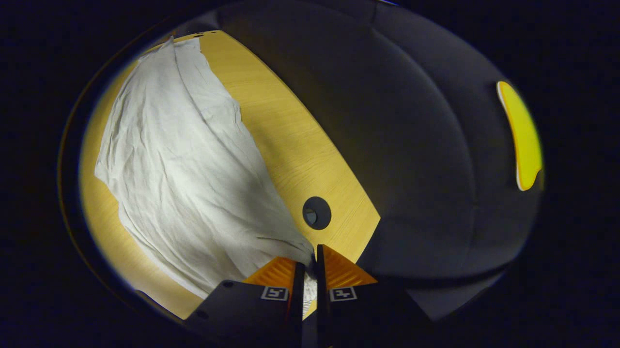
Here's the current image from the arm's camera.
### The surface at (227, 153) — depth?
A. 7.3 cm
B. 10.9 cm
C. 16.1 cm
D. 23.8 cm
C. 16.1 cm

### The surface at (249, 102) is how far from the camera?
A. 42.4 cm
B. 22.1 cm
B. 22.1 cm

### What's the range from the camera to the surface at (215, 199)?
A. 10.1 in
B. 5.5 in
B. 5.5 in

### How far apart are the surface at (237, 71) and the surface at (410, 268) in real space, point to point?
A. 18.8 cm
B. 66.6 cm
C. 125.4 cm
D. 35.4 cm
B. 66.6 cm

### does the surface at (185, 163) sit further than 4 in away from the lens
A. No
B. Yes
B. Yes

